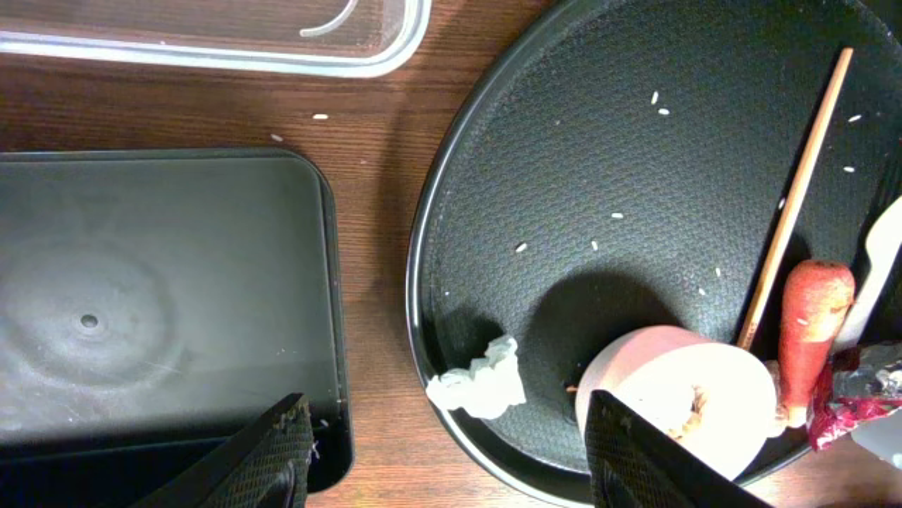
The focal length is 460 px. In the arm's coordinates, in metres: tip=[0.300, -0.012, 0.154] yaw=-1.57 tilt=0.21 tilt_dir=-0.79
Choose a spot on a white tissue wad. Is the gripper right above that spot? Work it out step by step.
White tissue wad: at (484, 388)
Spot straight below the gripper: (407, 235)
Error right in the image ≈ 0.040 m
Error up in the image ≈ -0.089 m
Image right, in the arm's axes = (cos(yaw), sin(yaw)) = (cos(-1.57), sin(-1.57)) = (0.001, -1.000)
Image up, in the arm's axes = (-sin(yaw), cos(yaw)) = (1.000, 0.001)
Move = error right × image right + error up × image up = 0.040 × (0.001, -1.000) + (-0.089) × (1.000, 0.001) = (-0.089, -0.040) m
Target = tip + move = (0.300, -0.012) + (-0.089, -0.040) = (0.211, -0.052) m
Distance to move = √((-0.089)² + (-0.040)²) = 0.098 m
Lined up (within 0.02 m)? 0.098 ≥ 0.02, so no
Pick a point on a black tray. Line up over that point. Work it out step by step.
Black tray: at (561, 153)
Spot straight below the gripper: (407, 235)
Error right in the image ≈ 0.084 m
Error up in the image ≈ 0.039 m
Image right, in the arm's axes = (cos(yaw), sin(yaw)) = (cos(-1.57), sin(-1.57)) = (0.001, -1.000)
Image up, in the arm's axes = (-sin(yaw), cos(yaw)) = (1.000, 0.001)
Move = error right × image right + error up × image up = 0.084 × (0.001, -1.000) + 0.039 × (1.000, 0.001) = (0.039, -0.084) m
Target = tip + move = (0.300, -0.012) + (0.039, -0.084) = (0.339, -0.096) m
Distance to move = √(0.039² + (-0.084)²) = 0.093 m
Lined up before moving (within 0.02 m)? 0.093 ≥ 0.02, so no
